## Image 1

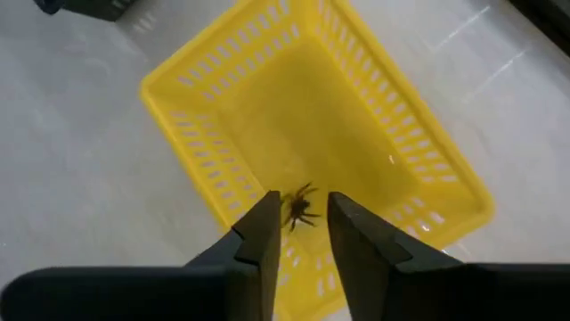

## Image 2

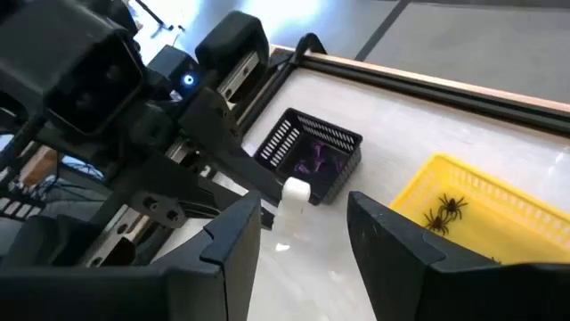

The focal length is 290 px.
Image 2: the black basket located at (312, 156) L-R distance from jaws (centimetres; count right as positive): +3.7
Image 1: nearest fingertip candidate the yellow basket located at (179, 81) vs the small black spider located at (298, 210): small black spider
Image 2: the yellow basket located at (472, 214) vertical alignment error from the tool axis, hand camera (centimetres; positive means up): -11.4
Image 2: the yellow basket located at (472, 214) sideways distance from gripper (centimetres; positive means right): +20.0
